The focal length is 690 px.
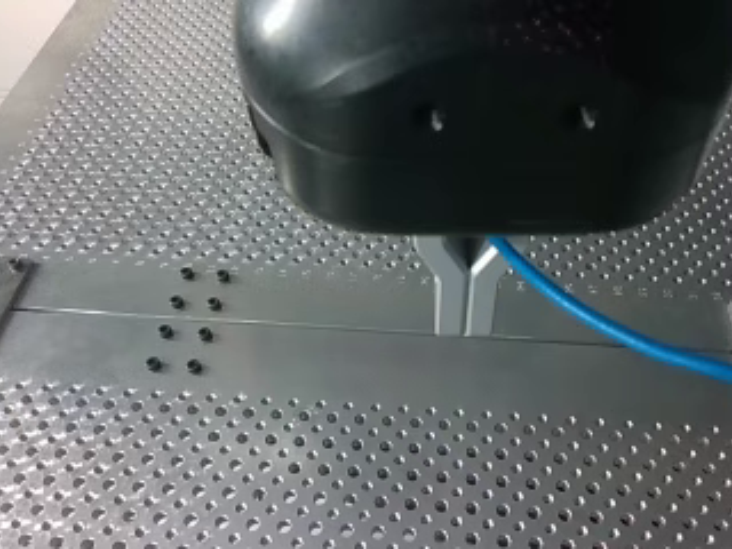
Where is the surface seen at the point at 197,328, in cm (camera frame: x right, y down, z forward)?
(-13.1, 4.2, 55.2)

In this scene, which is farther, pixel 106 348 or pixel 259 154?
pixel 259 154

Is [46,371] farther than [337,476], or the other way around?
[46,371]

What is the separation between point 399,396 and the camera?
50.4 centimetres

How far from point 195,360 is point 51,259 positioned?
17.4 centimetres

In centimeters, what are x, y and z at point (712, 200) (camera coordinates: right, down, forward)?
(32.0, -6.9, 62.7)

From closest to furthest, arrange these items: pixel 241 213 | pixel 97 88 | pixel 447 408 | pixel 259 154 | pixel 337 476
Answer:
pixel 337 476 < pixel 447 408 < pixel 241 213 < pixel 259 154 < pixel 97 88

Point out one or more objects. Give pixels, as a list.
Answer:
- cable [659, 353]

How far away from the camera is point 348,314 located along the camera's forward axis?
1.823 feet

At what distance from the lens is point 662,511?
0.44 meters

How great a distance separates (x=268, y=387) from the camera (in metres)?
0.51

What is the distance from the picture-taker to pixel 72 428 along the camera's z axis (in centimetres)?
50.0

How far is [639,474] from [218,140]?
1.618 ft

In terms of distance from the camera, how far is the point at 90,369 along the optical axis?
531mm

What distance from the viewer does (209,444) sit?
485mm

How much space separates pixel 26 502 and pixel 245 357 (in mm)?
169

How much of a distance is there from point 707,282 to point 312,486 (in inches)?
14.24

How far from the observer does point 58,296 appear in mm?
580
